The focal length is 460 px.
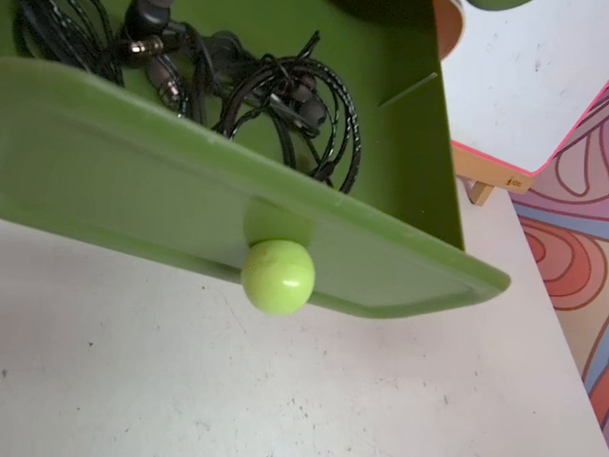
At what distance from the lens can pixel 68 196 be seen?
11.3cm

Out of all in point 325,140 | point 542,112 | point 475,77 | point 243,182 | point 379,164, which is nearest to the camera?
point 243,182

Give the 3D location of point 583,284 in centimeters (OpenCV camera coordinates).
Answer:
(36.4, 7.3, 68.4)

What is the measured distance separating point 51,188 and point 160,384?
124 millimetres

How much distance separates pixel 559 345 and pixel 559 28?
1.085 ft

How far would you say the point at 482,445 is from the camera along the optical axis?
38.4 centimetres

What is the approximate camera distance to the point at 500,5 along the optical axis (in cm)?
22.6

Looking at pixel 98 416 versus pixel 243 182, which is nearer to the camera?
pixel 243 182

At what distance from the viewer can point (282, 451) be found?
0.24m

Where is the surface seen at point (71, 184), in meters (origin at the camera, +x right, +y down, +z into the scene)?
(-0.059, -0.010, 0.108)

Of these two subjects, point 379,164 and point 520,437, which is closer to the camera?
point 379,164

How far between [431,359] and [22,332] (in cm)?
30.5

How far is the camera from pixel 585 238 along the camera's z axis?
694 mm

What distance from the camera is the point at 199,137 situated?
0.318 ft

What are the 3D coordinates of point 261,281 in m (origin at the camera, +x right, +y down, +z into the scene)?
(-0.014, 0.015, 0.141)

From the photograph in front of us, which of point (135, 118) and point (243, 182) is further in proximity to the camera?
point (243, 182)

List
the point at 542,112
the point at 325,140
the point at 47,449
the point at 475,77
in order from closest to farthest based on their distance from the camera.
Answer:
the point at 47,449
the point at 325,140
the point at 475,77
the point at 542,112

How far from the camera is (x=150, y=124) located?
3.57 inches

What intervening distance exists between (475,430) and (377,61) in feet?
0.92

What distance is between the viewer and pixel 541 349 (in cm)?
54.4

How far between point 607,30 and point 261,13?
1.381 feet

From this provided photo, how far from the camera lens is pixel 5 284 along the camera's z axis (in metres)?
0.17

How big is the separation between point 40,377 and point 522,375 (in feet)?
1.50
